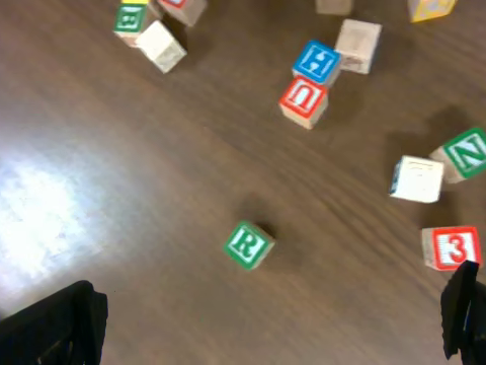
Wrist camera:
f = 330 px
<question>Moving the gripper 100 millimeters ahead, are its fingertips carried past the blue cube at (317, 64)? Answer in JSON.</question>
<answer>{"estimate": false}</answer>
<question>Should the robot shift its gripper right or left to make more space between the gripper and the blue cube at (317, 64)? Answer in JSON.</question>
<answer>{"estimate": "left"}</answer>
